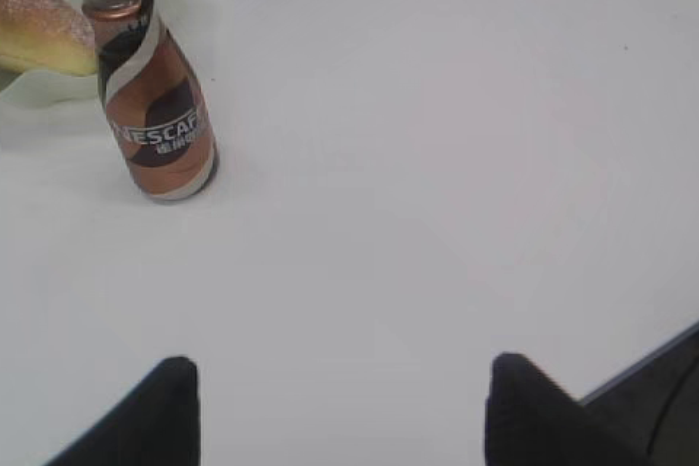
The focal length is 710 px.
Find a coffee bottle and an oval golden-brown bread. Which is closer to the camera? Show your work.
Coffee bottle: pixel (147, 85), depth ≈ 39.3 cm
Oval golden-brown bread: pixel (12, 26), depth ≈ 49.8 cm
Depths: 39.3 < 49.8
Closer: coffee bottle
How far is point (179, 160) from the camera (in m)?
0.437
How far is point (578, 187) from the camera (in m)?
0.449
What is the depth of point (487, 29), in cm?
55.1
